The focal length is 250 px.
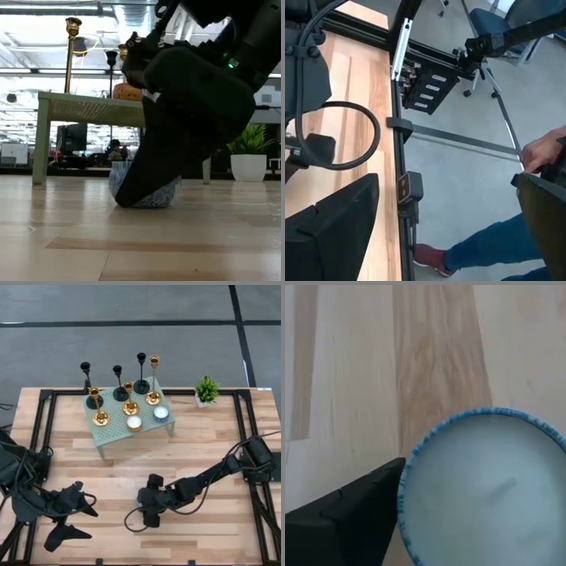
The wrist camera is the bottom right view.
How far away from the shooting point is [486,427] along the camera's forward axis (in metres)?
0.08

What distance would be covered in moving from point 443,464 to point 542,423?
0.113 feet

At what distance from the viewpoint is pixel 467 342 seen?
130mm

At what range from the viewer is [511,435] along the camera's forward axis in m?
0.08

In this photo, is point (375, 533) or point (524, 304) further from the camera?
point (524, 304)

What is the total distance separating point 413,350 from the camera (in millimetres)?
134

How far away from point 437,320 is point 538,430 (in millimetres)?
89

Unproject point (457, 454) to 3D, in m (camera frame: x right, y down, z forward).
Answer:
(0.010, 0.009, 0.080)

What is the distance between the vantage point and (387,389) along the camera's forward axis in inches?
5.15

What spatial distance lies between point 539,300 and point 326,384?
121 millimetres

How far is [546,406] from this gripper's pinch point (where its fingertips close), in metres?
0.04

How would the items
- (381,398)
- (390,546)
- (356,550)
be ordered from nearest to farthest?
(356,550) → (390,546) → (381,398)

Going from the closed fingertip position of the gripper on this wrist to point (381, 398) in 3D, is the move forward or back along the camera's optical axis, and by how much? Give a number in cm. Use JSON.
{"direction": "forward", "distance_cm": 2.3}

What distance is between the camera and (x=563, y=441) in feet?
0.24

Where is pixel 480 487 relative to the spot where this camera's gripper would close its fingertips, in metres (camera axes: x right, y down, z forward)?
(-0.009, 0.000, -0.030)

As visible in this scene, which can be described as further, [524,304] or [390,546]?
[524,304]

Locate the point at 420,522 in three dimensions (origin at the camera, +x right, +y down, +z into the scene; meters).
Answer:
(-0.001, 0.029, 0.077)

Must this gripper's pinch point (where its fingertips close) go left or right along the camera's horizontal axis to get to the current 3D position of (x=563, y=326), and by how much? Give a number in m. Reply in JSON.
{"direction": "right", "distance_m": 0.045}

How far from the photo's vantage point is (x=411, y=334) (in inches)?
5.42

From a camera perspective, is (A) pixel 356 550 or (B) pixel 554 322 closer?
(A) pixel 356 550

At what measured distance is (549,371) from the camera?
117 millimetres

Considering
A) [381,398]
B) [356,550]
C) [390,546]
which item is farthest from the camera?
[381,398]

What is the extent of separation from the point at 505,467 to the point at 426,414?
5.5 centimetres

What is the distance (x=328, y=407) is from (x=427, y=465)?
0.244 feet

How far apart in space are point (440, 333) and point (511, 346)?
0.04 metres

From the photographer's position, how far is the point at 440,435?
8.3 centimetres

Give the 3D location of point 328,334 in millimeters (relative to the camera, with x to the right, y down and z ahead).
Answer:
(-52, -50, 148)
